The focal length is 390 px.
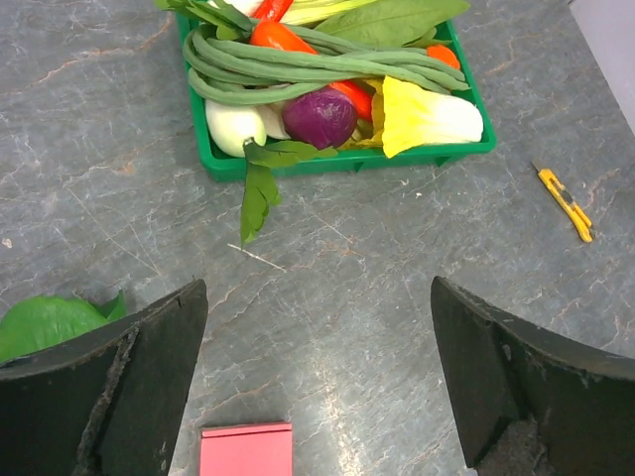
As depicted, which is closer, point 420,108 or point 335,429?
point 335,429

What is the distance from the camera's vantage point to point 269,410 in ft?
1.254

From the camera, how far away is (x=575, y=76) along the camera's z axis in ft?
2.308

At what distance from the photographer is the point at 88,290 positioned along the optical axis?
1.197ft

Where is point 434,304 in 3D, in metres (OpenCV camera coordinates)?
(0.042, 0.025, 0.146)

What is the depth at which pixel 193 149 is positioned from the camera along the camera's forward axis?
43.8 cm

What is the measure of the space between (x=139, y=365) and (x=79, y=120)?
0.413 metres

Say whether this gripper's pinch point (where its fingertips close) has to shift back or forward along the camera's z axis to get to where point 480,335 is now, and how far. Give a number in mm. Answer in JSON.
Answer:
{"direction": "back", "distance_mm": 46}

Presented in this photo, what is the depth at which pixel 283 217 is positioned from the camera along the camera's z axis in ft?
1.466

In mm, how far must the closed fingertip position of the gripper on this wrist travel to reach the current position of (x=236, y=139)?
261

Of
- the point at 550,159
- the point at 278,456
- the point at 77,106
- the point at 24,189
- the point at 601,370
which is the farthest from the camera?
the point at 550,159

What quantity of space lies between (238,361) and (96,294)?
0.149m

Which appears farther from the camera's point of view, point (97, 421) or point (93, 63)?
point (93, 63)

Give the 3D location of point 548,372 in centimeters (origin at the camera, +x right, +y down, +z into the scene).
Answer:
(4.3, 2.6, 7.4)

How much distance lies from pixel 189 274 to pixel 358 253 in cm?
19.1

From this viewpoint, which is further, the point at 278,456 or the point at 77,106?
the point at 77,106

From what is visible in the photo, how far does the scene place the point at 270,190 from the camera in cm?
34.5

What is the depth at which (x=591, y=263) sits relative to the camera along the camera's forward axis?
0.576m

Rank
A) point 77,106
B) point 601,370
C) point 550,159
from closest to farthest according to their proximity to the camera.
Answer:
point 601,370 < point 77,106 < point 550,159

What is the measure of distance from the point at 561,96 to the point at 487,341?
0.737m

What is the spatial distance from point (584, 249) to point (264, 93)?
1.711 ft

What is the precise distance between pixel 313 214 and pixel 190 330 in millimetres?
337

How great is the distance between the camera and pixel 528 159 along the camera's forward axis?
59.9 cm

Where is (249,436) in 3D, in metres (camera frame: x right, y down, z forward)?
(-0.067, 0.178, 0.347)

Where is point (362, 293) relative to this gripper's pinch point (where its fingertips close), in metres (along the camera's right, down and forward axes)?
(0.047, 0.043, 0.300)

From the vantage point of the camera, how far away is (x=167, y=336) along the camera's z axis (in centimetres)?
10.9

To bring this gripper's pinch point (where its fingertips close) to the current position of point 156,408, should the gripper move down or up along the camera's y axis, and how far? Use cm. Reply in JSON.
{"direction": "down", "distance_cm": 2.6}
